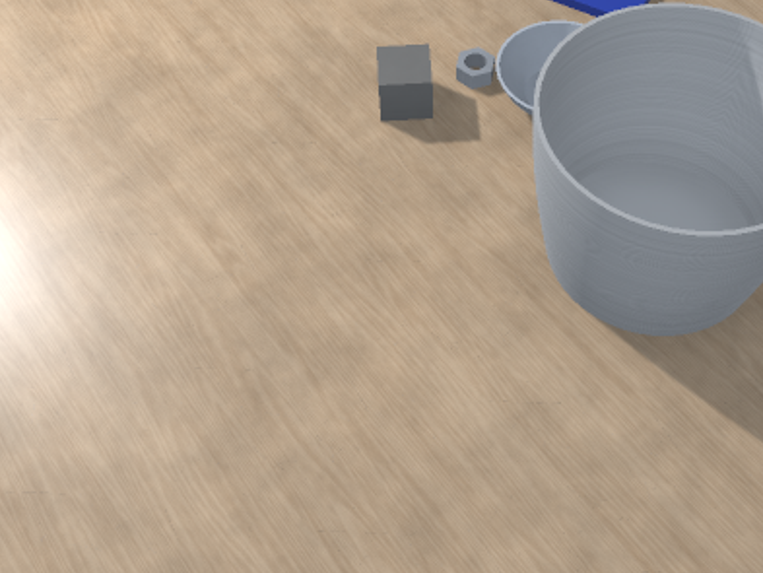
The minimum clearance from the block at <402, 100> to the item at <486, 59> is 0.023 m.
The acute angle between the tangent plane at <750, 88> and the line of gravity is 6°.
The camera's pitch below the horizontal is 58°.
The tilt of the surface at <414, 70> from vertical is 90°.
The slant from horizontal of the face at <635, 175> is 0°.
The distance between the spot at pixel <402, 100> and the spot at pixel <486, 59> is 0.093 m.
